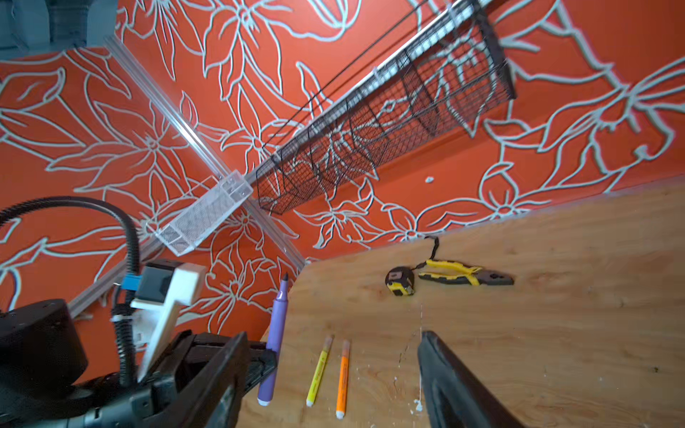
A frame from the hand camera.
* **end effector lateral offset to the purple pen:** 0.054 m to the left
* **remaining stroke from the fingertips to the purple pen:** 0.114 m
